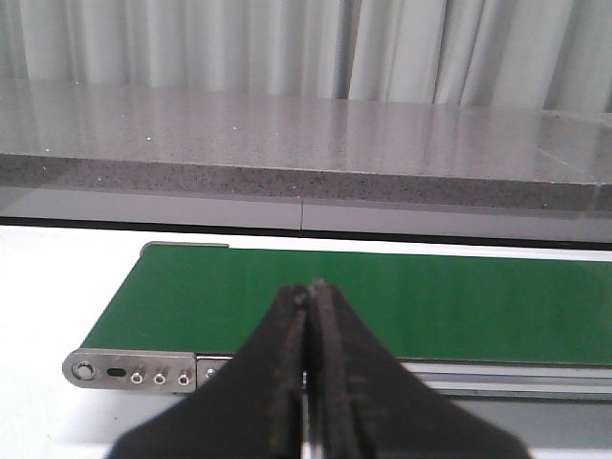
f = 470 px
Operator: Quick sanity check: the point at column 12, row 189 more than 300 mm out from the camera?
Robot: yes
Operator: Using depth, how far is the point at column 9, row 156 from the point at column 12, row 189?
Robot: approximately 47 mm
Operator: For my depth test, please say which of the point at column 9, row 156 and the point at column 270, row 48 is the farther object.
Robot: the point at column 270, row 48
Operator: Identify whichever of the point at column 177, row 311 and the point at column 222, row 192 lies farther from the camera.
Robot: the point at column 222, row 192
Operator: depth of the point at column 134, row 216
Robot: approximately 621 mm
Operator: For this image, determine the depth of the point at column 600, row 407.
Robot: approximately 367 mm
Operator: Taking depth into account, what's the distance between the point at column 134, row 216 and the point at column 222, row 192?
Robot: approximately 126 mm
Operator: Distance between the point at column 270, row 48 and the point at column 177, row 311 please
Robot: approximately 800 mm
